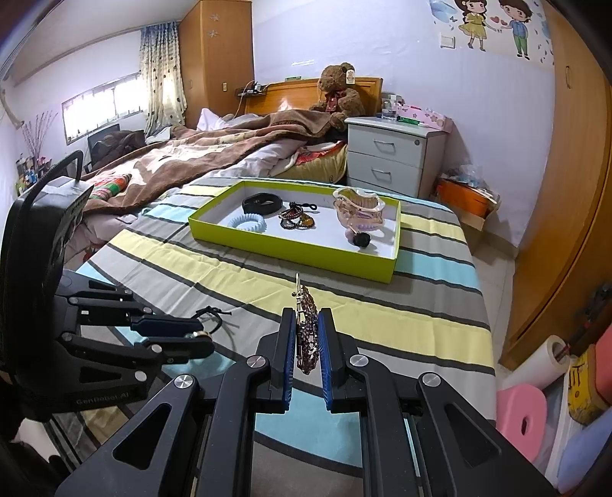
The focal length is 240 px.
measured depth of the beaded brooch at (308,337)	11 centimeters
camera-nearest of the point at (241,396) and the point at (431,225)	The point at (241,396)
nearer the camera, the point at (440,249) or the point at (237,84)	The point at (440,249)
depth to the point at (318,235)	31 centimeters
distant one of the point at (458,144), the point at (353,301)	The point at (458,144)
